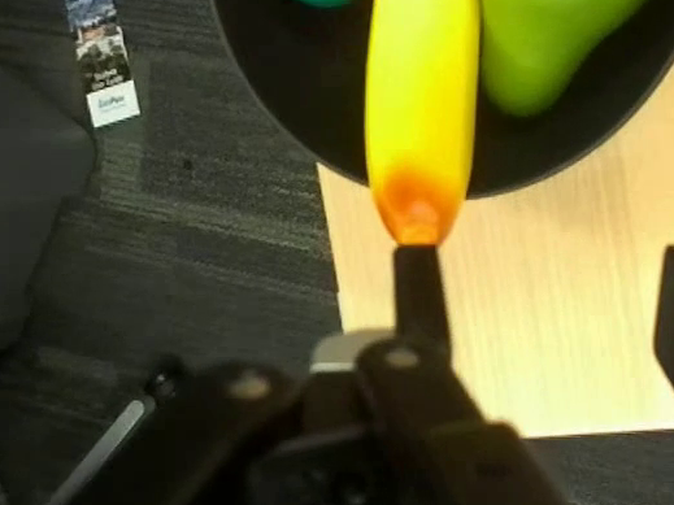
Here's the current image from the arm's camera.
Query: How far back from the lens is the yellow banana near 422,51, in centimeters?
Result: It's about 29.9 cm away.
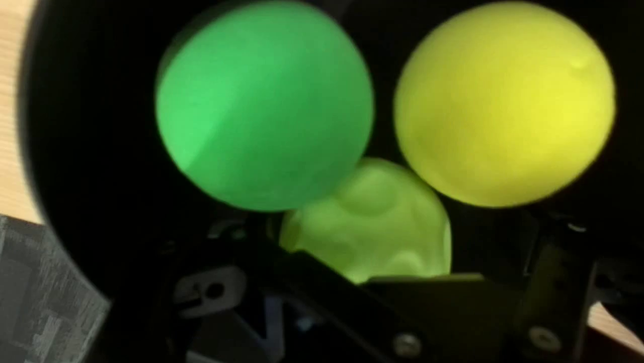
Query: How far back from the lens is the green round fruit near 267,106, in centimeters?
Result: It's about 10.0 cm away.
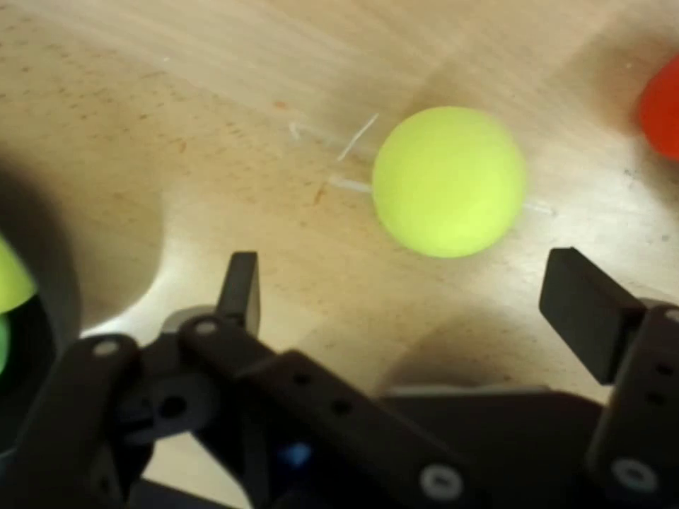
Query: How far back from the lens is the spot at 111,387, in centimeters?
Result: It's about 9.4 cm away.
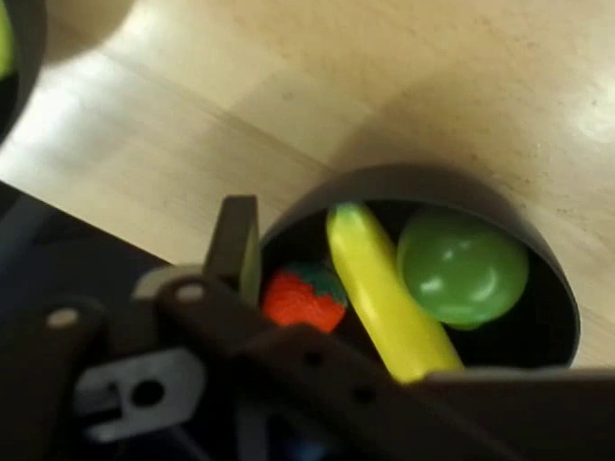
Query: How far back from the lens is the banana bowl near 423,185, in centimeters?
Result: It's about 31.1 cm away.
